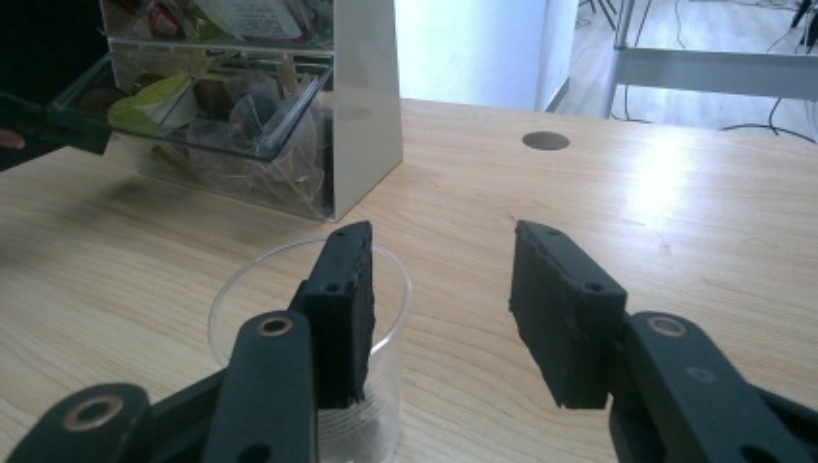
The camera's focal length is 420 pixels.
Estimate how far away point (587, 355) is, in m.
0.075
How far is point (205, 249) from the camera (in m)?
0.329
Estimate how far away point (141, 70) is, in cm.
41.7
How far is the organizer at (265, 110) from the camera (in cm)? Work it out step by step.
True size ≈ 27.3 cm
Opposite edges: (56, 109), (398, 109)
Size in pixels = 398 − 56 = 342 px
Distance from the camera = focal length × true size ÷ size in pixels = 420 × 27.3 ÷ 342 = 33.5 cm
